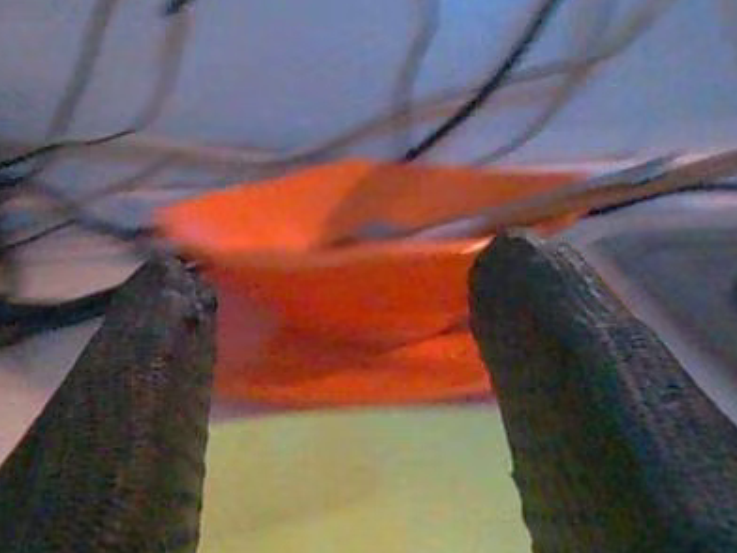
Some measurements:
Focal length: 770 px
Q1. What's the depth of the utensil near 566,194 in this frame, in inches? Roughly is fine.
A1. around 13 inches

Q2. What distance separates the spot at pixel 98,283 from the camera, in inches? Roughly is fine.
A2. around 18 inches

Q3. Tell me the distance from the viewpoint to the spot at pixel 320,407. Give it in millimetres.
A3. around 299 millimetres

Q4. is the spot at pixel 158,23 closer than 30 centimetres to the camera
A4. no

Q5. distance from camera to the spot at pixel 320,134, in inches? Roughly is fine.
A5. around 21 inches

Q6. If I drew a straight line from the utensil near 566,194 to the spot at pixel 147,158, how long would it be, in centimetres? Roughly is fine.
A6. around 32 centimetres

